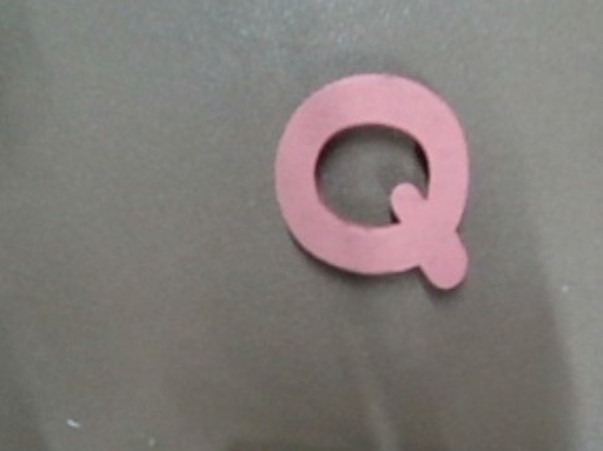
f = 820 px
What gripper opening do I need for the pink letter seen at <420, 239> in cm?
3.1 centimeters

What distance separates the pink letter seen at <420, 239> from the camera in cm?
13.5 centimeters

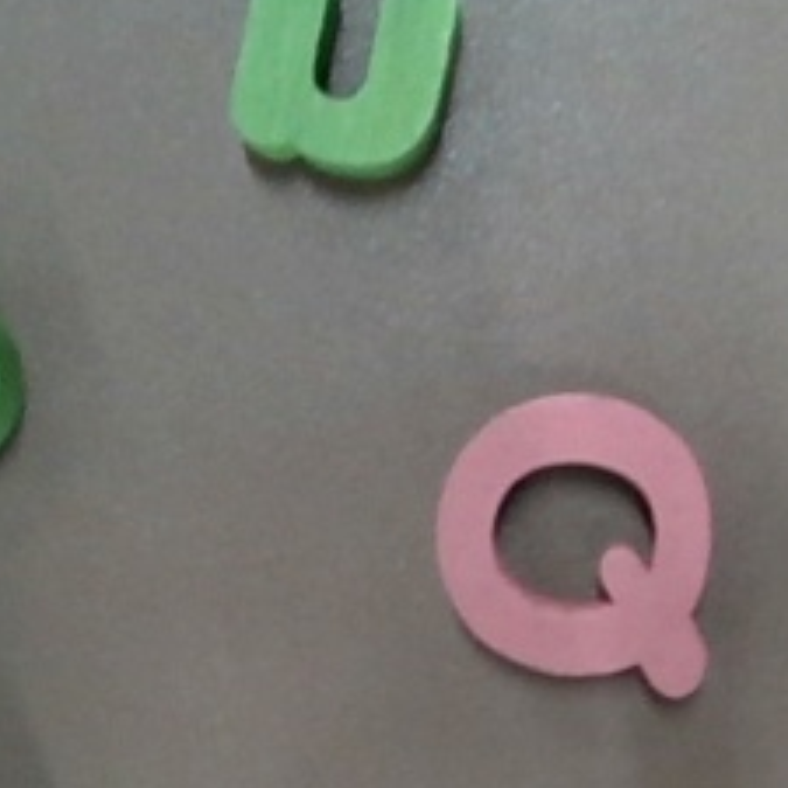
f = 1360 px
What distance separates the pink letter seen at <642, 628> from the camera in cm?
15.8 centimeters

